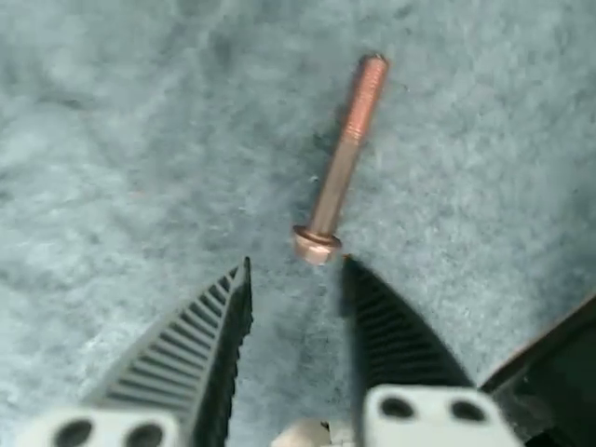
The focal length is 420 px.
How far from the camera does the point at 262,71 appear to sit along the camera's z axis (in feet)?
0.41

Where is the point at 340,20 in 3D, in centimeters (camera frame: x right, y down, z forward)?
(1.4, -5.7, 12.1)

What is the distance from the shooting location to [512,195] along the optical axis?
0.14 metres

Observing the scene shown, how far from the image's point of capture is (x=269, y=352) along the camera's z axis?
0.17m

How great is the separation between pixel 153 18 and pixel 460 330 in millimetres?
156

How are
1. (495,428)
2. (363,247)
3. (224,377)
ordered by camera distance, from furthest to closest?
(363,247) → (224,377) → (495,428)

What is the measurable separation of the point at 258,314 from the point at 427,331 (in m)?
0.08

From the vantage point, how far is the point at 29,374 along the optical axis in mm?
171

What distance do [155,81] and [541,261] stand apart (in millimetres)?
148

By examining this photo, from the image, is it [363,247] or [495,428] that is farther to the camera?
[363,247]

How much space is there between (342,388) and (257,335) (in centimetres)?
4.4

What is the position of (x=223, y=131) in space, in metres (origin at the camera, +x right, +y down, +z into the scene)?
(-0.021, -0.029, 0.135)

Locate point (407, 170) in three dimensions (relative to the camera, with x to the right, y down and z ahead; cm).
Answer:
(3.9, -1.7, 14.1)

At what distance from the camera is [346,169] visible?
0.440ft

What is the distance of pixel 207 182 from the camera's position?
0.14 metres

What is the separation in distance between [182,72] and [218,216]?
49 millimetres

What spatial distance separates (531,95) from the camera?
0.13m

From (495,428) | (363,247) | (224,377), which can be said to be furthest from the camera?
(363,247)

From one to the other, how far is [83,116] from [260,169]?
0.06 m

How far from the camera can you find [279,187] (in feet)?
0.47

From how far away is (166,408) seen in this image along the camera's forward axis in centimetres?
8.1

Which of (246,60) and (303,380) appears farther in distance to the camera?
(303,380)
